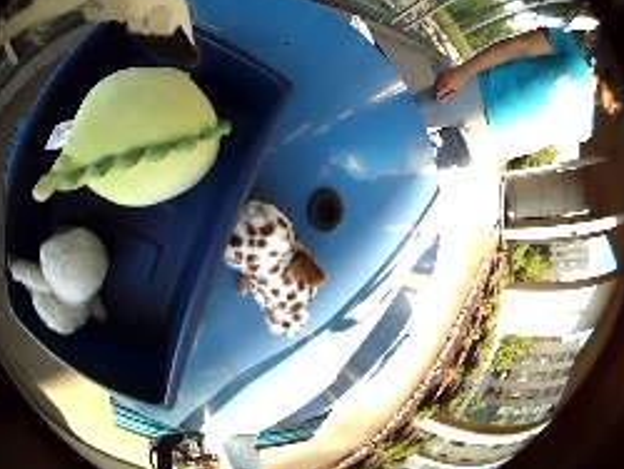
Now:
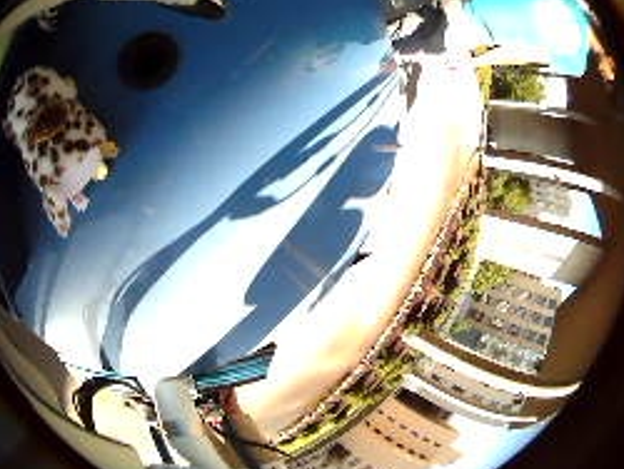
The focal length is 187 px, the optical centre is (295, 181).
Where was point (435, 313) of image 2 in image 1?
[451, 395]
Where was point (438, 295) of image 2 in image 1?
[456, 377]
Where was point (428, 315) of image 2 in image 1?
[443, 398]
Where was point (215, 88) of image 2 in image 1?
[357, 233]
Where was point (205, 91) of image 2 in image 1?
[353, 235]
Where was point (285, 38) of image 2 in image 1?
[389, 193]
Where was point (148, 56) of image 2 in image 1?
[325, 208]
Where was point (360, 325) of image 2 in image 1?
[372, 408]
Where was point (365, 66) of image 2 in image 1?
[425, 200]
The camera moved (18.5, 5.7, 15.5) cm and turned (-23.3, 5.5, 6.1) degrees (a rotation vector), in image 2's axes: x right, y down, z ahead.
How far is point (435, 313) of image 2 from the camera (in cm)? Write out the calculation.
Same point in image 1: (451, 395)
Lens distortion: too large to triangulate
Estimated depth: about 383.5 cm
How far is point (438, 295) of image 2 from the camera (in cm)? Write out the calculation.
Same point in image 1: (456, 377)
Lens distortion: too large to triangulate
Estimated depth: about 403.2 cm
